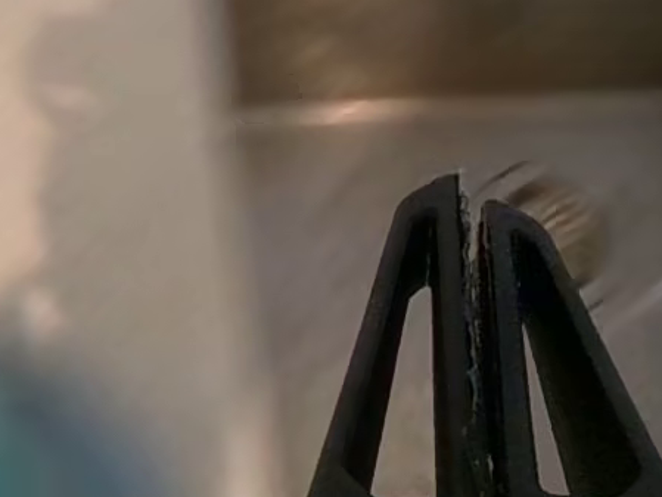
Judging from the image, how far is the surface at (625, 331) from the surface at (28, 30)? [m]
0.459 m

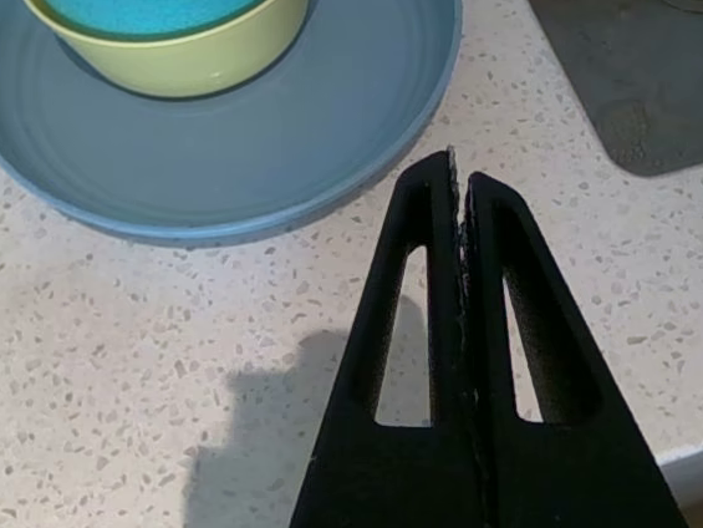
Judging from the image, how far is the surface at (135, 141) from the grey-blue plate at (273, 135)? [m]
0.053 m

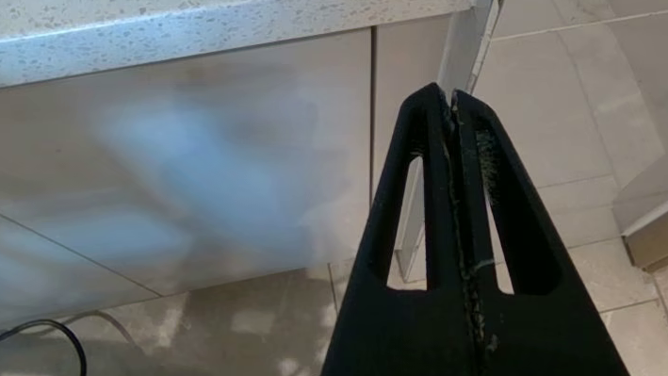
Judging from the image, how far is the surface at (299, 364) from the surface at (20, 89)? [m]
0.797 m

